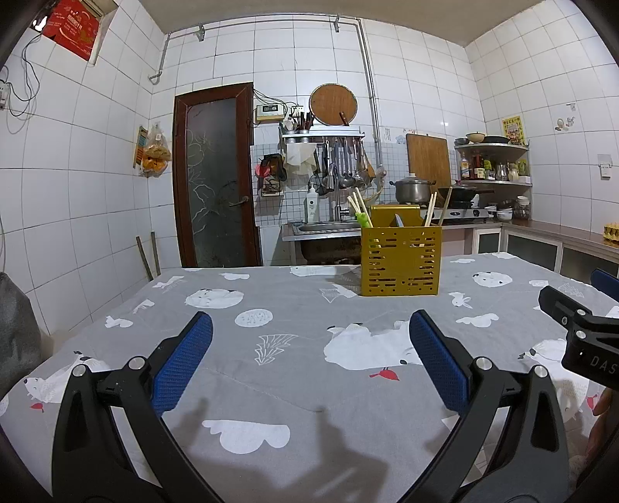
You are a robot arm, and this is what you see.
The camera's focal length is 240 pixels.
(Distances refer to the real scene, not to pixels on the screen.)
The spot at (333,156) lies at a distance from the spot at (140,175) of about 5 ft.
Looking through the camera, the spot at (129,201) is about 4 ft away.
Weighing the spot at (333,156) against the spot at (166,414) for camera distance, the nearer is the spot at (166,414).
